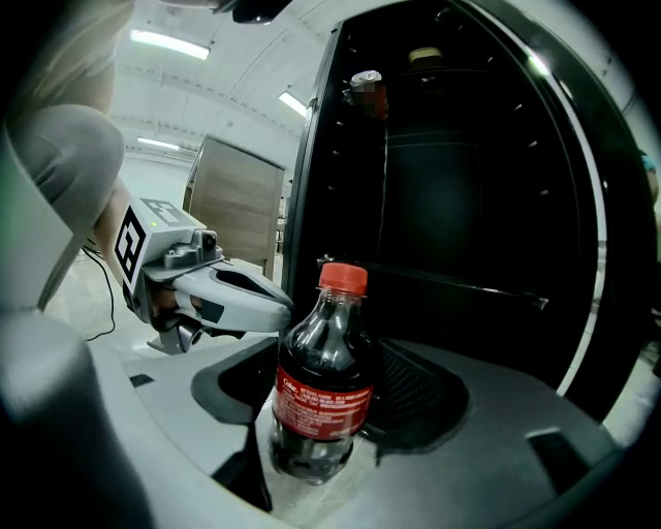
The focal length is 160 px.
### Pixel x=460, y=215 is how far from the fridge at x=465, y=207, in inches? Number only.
1.1

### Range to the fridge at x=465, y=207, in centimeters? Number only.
32.3

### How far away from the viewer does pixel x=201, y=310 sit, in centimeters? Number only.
11.3

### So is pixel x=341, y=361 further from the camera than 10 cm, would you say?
no

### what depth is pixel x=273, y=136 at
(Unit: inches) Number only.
122.4

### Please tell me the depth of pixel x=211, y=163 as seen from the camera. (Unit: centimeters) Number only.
54.3

